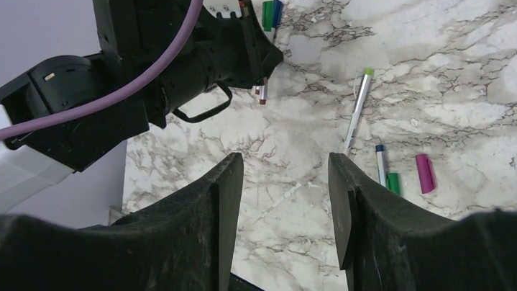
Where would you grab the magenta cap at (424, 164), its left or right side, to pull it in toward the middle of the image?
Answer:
left
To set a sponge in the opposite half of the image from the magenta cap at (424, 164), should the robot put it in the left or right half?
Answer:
left
